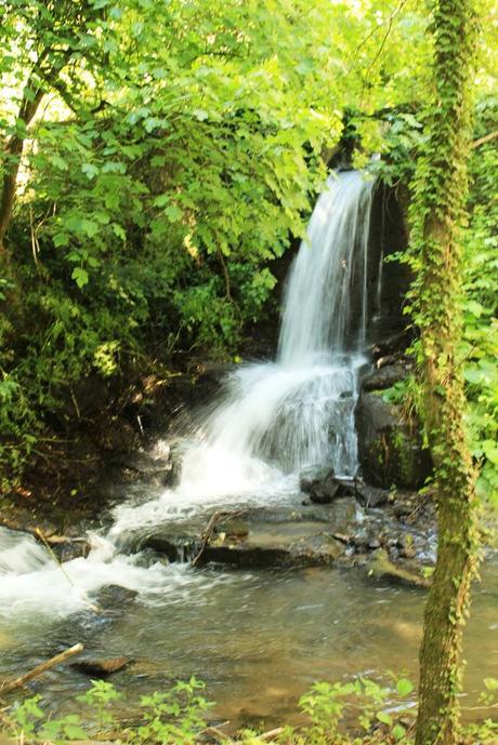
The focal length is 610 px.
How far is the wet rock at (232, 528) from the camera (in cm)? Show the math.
Opposite edges: (215, 531), (248, 529)
Actual span ≈ 35.6 cm
Apparent span = sqrt((248 - 215)^2 + (531 - 529)^2) = 33 px
Distance = focal length * actual span / apparent span = 610 * 35.6 / 33 = 658.1 cm
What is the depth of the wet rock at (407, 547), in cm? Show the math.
Opposite edges: (406, 534), (406, 558)
Actual span ≈ 24.3 cm
Apparent span = 558 - 534 = 24 px
Distance = focal length * actual span / apparent span = 610 * 24.3 / 24 = 617.6 cm
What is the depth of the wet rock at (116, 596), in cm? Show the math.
Opposite edges: (95, 596), (137, 595)
Actual span ≈ 37.3 cm
Apparent span = sqrt((137 - 95)^2 + (596 - 595)^2) = 42 px
Distance = focal length * actual span / apparent span = 610 * 37.3 / 42 = 541.7 cm
